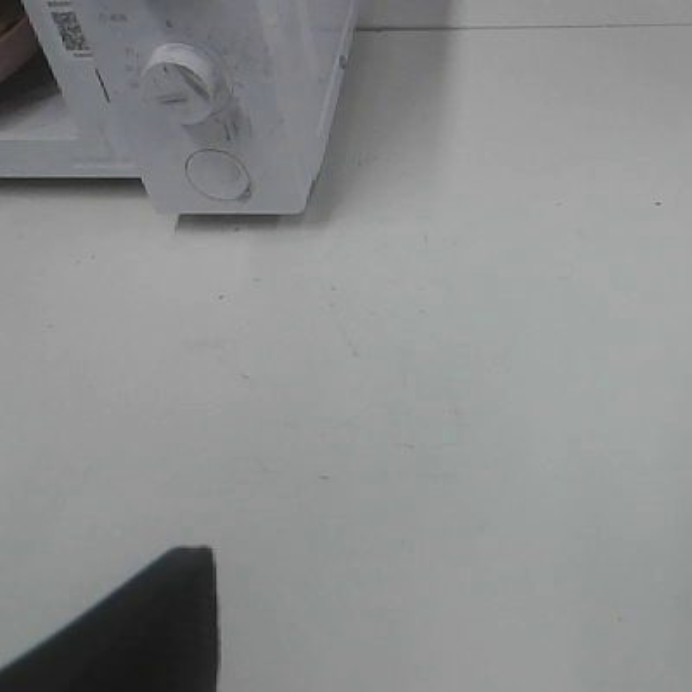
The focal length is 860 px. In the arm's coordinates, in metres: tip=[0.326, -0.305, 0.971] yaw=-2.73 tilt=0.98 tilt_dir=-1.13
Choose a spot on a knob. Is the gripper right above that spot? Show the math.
Knob: at (180, 78)
Spot straight below the gripper: below the picture
Gap right in the picture ≈ -0.145 m
Gap up in the picture ≈ 0.334 m
Picture right, in the arm's axes = (cos(yaw), sin(yaw)) = (cos(-2.73), sin(-2.73)) = (-0.916, -0.400)
Picture up, in the arm's axes = (-sin(yaw), cos(yaw)) = (0.400, -0.916)
Move = gap right × picture right + gap up × picture up = -0.145 × (-0.916, -0.400) + 0.334 × (0.400, -0.916) = (0.266, -0.248) m
New position = tip + move = (0.326, -0.305) + (0.266, -0.248) = (0.592, -0.553) m
Length of the move = √(0.266² + (-0.248)²) = 0.364 m
Lined up (within 0.02 m)? 0.364 ≥ 0.02, so no
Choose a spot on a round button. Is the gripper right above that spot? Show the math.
Round button: at (215, 173)
Spot straight below the gripper: below the picture
Gap right in the picture ≈ -0.149 m
Gap up in the picture ≈ 0.346 m
Picture right, in the arm's axes = (cos(yaw), sin(yaw)) = (cos(-2.73), sin(-2.73)) = (-0.916, -0.400)
Picture up, in the arm's axes = (-sin(yaw), cos(yaw)) = (0.400, -0.916)
Move = gap right × picture right + gap up × picture up = -0.149 × (-0.916, -0.400) + 0.346 × (0.400, -0.916) = (0.275, -0.257) m
New position = tip + move = (0.326, -0.305) + (0.275, -0.257) = (0.601, -0.562) m
Length of the move = √(0.275² + (-0.257)²) = 0.376 m
Lined up (within 0.02 m)? 0.376 ≥ 0.02, so no
